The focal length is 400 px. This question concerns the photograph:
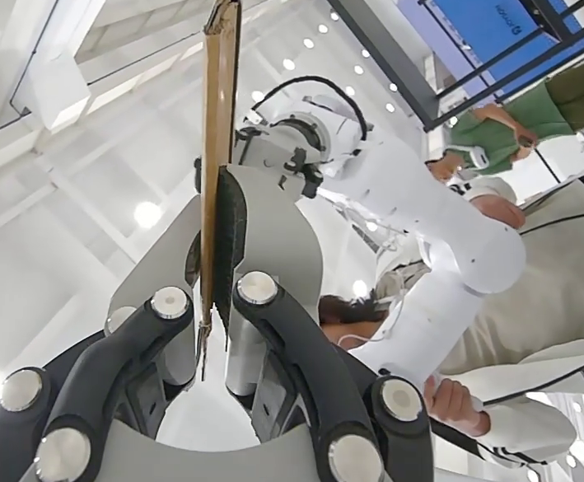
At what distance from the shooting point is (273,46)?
535.2 centimetres

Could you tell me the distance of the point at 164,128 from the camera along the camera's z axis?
403.3cm

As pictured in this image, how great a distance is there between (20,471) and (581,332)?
875mm

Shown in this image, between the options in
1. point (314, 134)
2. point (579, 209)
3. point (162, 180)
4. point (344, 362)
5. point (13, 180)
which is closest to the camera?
point (344, 362)

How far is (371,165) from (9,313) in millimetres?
3185

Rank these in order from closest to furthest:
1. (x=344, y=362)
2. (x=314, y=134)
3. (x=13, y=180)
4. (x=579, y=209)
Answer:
1. (x=344, y=362)
2. (x=314, y=134)
3. (x=579, y=209)
4. (x=13, y=180)

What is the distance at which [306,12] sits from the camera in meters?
5.833

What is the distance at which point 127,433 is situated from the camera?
6.4 centimetres

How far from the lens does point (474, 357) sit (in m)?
0.839

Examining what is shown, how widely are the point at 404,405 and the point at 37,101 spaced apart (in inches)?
142.96

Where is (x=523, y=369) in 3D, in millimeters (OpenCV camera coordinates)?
(398, 228, 773)

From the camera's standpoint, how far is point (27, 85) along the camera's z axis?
2829 millimetres

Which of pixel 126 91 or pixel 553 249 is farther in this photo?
pixel 126 91

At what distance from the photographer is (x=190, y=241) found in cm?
10.8

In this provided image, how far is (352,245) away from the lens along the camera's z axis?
16.357 ft

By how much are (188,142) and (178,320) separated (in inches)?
171.14

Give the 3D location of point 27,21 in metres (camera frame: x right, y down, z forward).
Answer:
(-2.092, -1.705, 2.662)

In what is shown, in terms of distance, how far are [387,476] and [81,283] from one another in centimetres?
347.8

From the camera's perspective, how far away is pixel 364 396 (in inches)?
3.16

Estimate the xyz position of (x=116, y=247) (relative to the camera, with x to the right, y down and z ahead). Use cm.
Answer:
(-156.1, 10.6, 331.1)

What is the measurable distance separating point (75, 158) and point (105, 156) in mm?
284

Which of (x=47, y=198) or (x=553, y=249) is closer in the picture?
(x=553, y=249)

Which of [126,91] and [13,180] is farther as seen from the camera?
[126,91]
